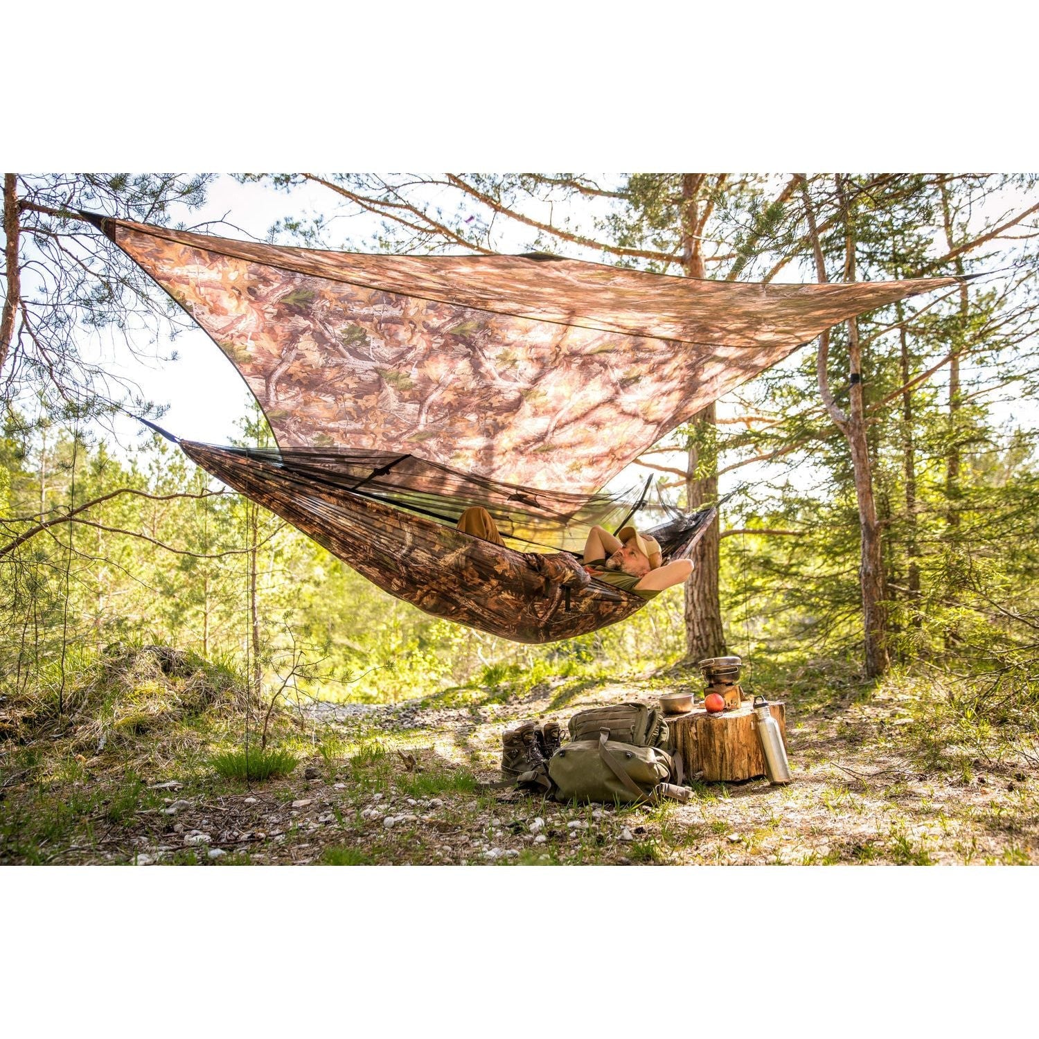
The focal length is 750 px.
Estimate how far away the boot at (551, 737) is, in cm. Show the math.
Opposite edges: (550, 720), (549, 758)
Real size ~ 13.5 cm
Size in the image = sqrt((550 - 549)**2 + (758 - 720)**2) = 38 px
Distance from the camera = focal length * real size / size in the image = 750 * 13.5 / 38 = 266.4 cm
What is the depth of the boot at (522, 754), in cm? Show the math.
Opposite edges: (517, 727), (517, 779)
Real size ~ 18.5 cm
Size in the image = 779 - 727 = 52 px
Distance from the camera = focal length * real size / size in the image = 750 * 18.5 / 52 = 266.8 cm
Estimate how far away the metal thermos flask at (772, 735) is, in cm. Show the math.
Opposite edges: (760, 696), (780, 784)
Real size ~ 29.8 cm
Size in the image = sqrt((780 - 760)**2 + (784 - 696)**2) = 90 px
Distance from the camera = focal length * real size / size in the image = 750 * 29.8 / 90 = 248.3 cm
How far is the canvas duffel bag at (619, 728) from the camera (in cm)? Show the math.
Opposite edges: (569, 720), (668, 729)
Real size ~ 32.4 cm
Size in the image = sqrt((668 - 569)**2 + (729 - 720)**2) = 99 px
Distance from the camera = focal length * real size / size in the image = 750 * 32.4 / 99 = 245.5 cm
